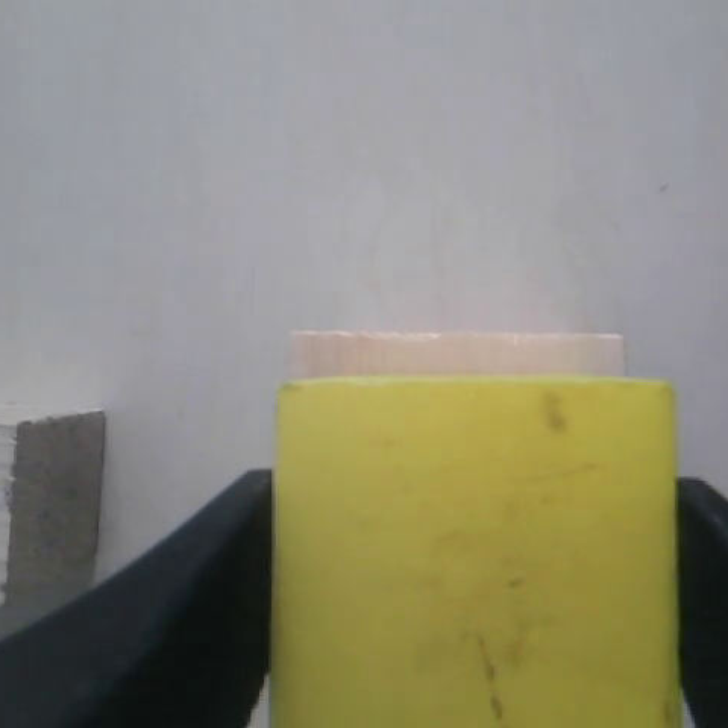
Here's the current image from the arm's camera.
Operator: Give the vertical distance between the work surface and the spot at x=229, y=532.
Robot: 15.8 centimeters
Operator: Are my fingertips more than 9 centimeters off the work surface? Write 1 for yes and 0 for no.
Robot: 1
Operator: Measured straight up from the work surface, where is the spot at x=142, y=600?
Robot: 17.3 centimeters
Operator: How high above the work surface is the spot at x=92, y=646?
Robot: 18.1 centimeters
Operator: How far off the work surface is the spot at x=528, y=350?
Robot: 7.4 centimeters
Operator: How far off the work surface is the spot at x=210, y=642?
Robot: 16.6 centimeters
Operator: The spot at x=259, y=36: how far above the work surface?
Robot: 0.0 centimeters
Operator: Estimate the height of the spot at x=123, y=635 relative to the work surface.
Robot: 17.9 centimeters
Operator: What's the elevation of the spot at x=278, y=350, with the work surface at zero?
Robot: 0.0 centimeters
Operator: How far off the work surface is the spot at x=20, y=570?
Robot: 4.4 centimeters
